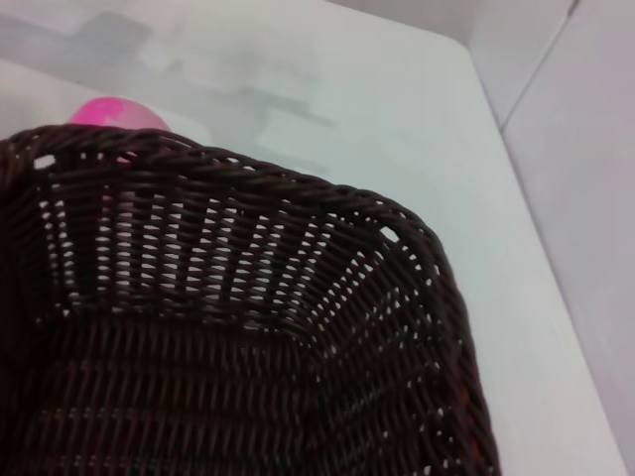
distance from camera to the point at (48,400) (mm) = 257
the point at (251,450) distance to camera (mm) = 267
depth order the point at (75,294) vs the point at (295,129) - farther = point at (295,129)
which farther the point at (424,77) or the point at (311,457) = point at (424,77)
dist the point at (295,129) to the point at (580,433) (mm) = 300
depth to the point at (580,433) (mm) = 344
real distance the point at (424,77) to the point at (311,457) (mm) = 454
